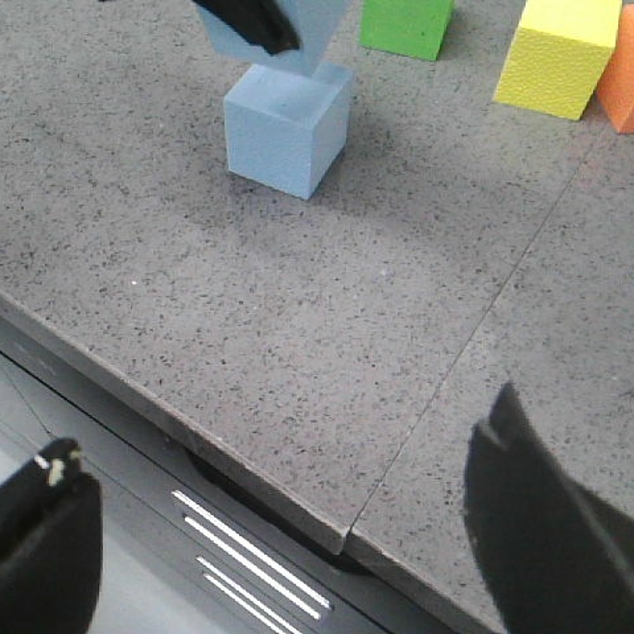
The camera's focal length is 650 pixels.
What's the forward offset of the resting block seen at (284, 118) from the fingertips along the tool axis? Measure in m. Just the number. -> 0.288
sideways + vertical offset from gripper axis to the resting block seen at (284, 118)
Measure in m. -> 0.007 to the right, 0.038 up
